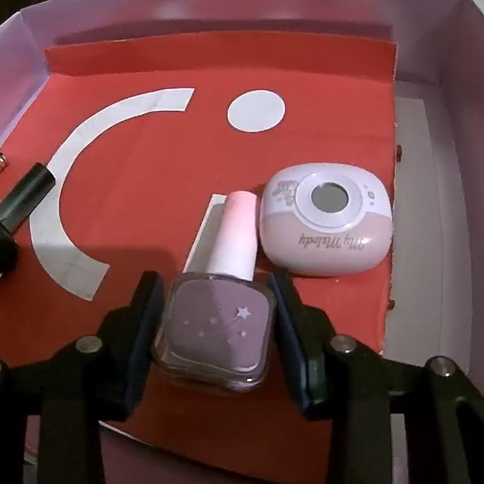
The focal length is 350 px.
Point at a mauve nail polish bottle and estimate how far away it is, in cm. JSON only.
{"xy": [216, 331], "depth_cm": 9.3}
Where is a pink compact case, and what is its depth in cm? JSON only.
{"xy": [325, 224], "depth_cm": 11.4}
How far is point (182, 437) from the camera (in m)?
0.101
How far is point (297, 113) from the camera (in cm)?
17.9
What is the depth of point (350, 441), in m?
0.047
